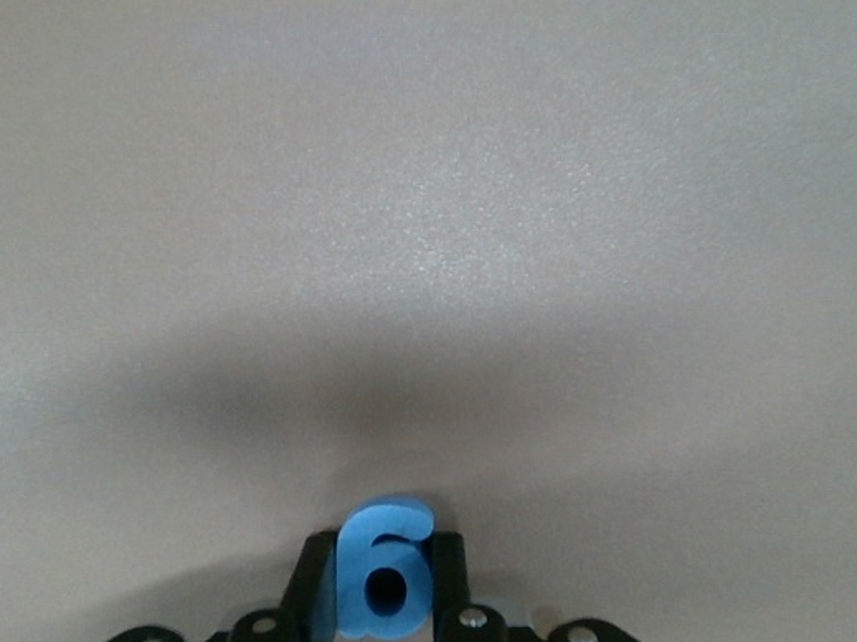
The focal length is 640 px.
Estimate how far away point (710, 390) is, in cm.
15.1
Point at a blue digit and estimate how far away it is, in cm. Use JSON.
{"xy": [383, 576], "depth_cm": 15.3}
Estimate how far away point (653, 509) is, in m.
0.152
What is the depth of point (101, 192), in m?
0.151
